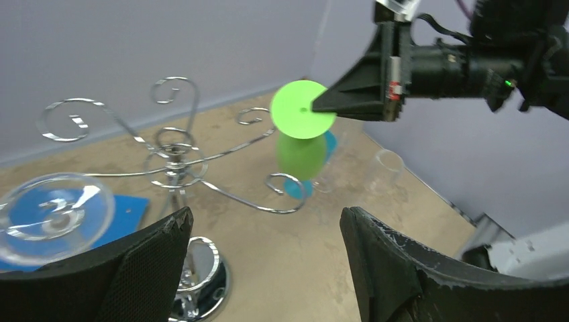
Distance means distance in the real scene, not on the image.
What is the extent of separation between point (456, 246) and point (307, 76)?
29.59 inches

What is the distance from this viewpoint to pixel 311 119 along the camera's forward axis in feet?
1.07

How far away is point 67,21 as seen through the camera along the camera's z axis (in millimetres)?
508

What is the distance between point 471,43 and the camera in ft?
0.94

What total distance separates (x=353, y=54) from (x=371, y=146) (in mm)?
304

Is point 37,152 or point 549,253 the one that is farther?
point 37,152

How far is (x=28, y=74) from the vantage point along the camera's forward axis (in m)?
0.52

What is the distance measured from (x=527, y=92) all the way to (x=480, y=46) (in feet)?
0.21

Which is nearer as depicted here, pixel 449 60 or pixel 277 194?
pixel 449 60

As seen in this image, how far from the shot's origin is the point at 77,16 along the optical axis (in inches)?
20.19

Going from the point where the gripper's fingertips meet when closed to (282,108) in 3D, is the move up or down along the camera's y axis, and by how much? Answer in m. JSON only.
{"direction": "up", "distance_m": 0.089}

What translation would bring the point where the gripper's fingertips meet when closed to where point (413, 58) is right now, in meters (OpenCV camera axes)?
(0.136, -0.133, 0.146)

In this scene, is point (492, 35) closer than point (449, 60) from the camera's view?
Yes

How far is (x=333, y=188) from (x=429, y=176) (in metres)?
0.34

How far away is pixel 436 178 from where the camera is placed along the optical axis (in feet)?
2.80

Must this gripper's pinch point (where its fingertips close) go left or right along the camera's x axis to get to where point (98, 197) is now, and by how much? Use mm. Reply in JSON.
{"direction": "left", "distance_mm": 134}

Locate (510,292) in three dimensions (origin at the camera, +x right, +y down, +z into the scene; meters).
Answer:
(0.035, 0.020, 0.045)

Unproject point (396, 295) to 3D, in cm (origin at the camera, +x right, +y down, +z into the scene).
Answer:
(3.3, 4.1, 8.9)

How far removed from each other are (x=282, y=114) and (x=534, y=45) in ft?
0.81

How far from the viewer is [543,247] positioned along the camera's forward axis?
1.424 ft

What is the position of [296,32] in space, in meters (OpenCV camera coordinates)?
(0.026, -0.414, 0.906)

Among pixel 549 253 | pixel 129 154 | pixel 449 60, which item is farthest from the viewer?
pixel 129 154

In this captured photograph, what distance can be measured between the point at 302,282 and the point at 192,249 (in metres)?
0.22

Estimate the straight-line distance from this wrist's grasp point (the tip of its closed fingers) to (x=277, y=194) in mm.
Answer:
535

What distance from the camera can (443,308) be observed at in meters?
0.06

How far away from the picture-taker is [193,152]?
711 mm

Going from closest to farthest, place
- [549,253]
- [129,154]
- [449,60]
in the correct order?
[449,60], [549,253], [129,154]
